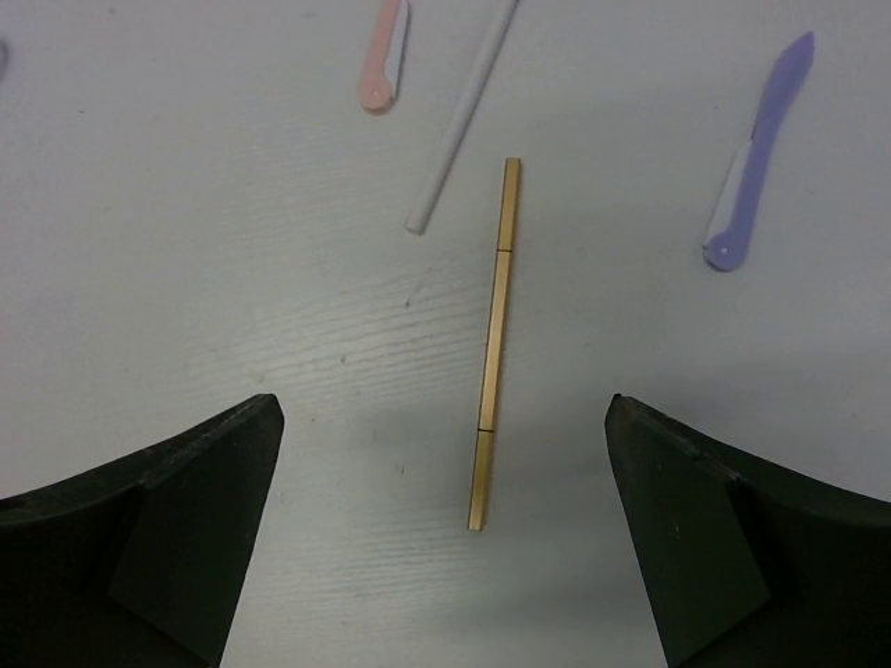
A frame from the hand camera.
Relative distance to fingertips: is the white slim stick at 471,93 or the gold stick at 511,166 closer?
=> the gold stick
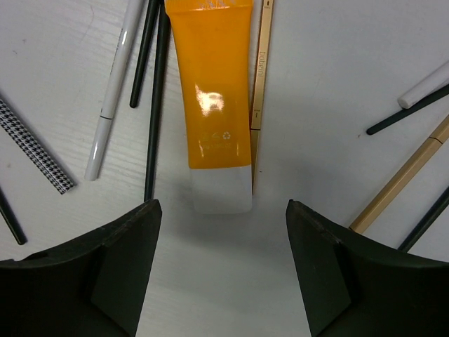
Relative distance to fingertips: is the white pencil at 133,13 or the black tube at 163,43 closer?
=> the black tube
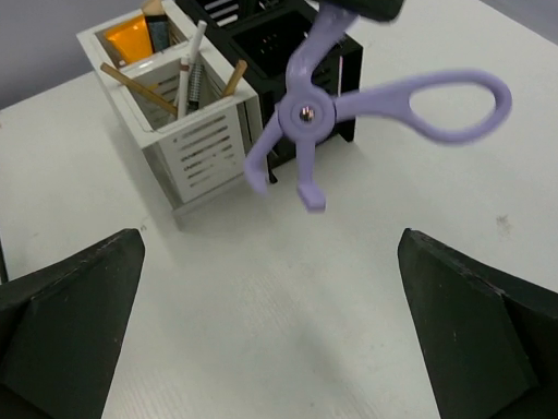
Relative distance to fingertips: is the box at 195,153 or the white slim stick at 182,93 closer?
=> the box
